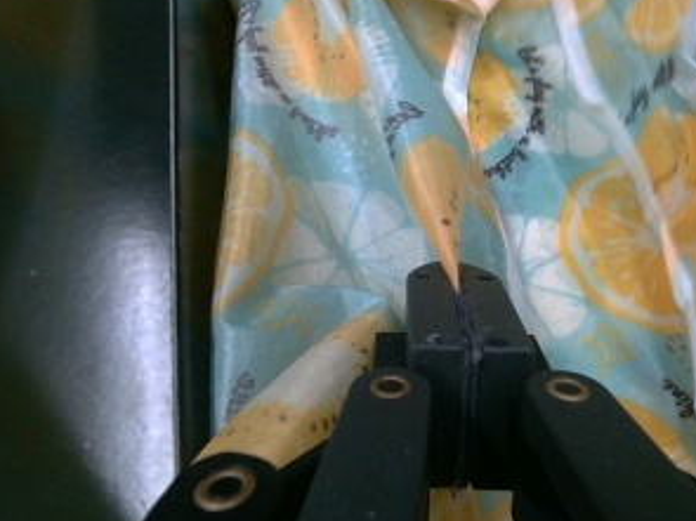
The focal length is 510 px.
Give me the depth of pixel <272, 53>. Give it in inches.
5in
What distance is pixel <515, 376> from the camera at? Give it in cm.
7cm
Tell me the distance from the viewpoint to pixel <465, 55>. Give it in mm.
148mm
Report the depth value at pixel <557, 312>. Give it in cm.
12cm
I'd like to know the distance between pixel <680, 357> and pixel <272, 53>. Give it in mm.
119mm
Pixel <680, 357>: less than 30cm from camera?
yep
